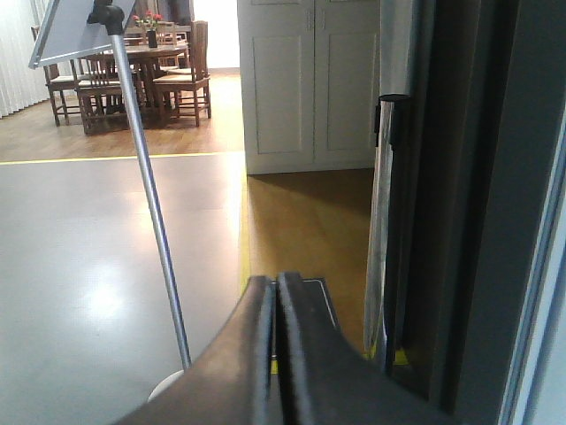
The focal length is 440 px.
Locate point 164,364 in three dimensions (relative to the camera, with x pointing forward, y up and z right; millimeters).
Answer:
(1377, -535, -322)

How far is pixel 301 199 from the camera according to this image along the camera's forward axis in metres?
2.55

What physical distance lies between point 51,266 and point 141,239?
1.306ft

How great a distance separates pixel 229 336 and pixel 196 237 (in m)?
2.13

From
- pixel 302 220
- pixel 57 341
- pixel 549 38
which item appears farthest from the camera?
pixel 302 220

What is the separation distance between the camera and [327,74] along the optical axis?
2858 mm

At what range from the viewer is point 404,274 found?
1.01 m

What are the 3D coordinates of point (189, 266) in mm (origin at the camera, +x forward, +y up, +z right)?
(1931, -324, -347)

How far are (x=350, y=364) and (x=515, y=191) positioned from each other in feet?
1.08

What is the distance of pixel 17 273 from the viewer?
6.420 feet

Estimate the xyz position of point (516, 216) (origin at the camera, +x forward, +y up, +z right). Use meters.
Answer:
(0.348, -0.019, 0.194)

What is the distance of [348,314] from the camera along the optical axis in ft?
5.15

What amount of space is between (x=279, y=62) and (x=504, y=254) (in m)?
2.63

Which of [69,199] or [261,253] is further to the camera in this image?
[69,199]

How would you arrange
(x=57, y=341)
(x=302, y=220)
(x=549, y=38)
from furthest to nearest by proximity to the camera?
(x=302, y=220) > (x=57, y=341) > (x=549, y=38)

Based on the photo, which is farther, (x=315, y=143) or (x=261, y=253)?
(x=315, y=143)

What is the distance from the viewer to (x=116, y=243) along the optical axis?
7.026ft

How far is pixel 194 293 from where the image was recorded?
1.74 meters

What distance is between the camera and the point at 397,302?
102.5 cm

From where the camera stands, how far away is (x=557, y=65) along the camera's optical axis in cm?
29.4

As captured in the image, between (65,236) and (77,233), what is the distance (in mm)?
55

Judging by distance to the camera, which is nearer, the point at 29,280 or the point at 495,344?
the point at 495,344

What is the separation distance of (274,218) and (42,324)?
1163 millimetres
